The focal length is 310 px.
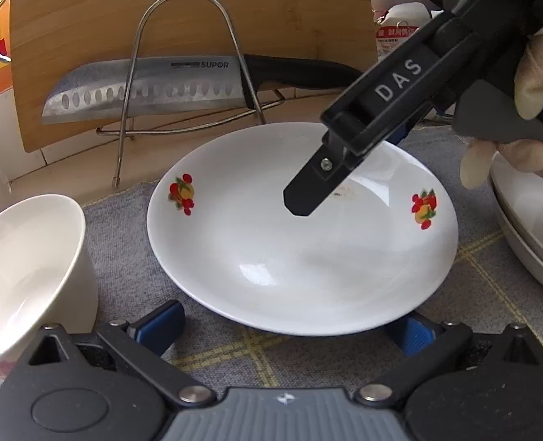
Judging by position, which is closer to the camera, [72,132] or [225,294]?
[225,294]

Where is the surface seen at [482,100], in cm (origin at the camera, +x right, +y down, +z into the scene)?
(10.6, -6.2, 12.0)

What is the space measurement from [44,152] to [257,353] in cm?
33.0

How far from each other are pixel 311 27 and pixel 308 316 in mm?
255

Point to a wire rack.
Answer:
(190, 61)

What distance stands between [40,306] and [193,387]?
5.80 inches

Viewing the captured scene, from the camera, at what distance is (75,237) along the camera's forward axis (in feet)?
0.448

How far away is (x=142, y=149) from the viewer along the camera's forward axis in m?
0.285

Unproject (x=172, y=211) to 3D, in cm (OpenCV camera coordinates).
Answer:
(-5.9, -0.6, 17.8)

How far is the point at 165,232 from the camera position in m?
0.158

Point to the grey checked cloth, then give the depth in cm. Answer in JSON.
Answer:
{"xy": [223, 350], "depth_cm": 13.6}

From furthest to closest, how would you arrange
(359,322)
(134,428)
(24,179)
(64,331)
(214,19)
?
(24,179) > (214,19) > (359,322) > (64,331) > (134,428)

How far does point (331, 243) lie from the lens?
0.595ft

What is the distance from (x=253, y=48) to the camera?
238 millimetres

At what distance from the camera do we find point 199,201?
0.200 metres

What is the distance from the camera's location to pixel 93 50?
19.0 centimetres

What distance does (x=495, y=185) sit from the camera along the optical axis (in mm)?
167

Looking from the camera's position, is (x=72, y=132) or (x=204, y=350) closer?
(x=204, y=350)

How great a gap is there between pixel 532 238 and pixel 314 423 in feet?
0.546
